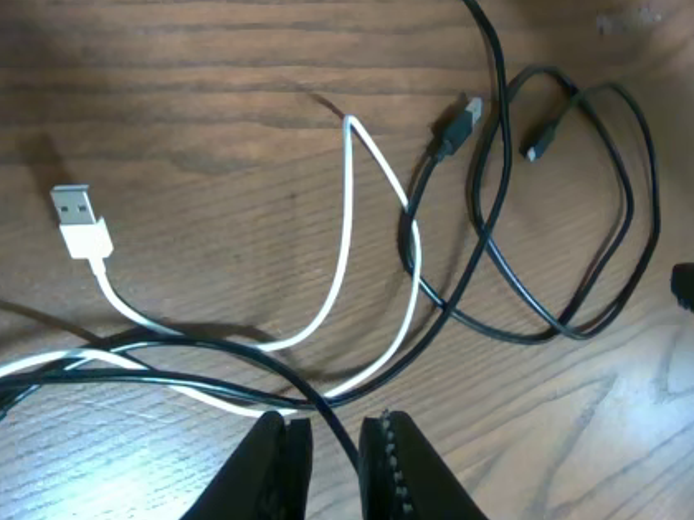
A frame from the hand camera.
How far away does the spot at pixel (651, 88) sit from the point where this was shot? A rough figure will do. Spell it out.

thirty-nine centimetres

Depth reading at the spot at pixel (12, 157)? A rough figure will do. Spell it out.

nineteen centimetres

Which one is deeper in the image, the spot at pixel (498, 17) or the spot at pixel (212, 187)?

the spot at pixel (498, 17)

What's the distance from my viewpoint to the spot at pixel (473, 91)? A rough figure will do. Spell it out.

thirty centimetres

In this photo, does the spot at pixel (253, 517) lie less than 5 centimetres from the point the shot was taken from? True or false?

false

